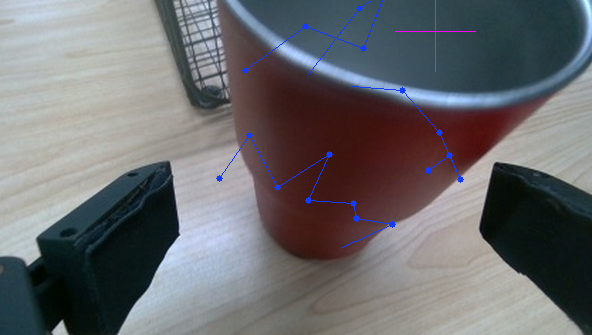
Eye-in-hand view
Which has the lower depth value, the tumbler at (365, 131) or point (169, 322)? tumbler at (365, 131)
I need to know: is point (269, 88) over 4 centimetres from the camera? Yes
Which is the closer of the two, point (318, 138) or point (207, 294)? point (318, 138)
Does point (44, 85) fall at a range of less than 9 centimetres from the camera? No
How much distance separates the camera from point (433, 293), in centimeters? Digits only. 16.1
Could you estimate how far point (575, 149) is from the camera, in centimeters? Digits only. 22.0
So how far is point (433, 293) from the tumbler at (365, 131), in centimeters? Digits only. 13.6
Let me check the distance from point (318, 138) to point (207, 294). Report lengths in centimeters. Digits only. 11.9
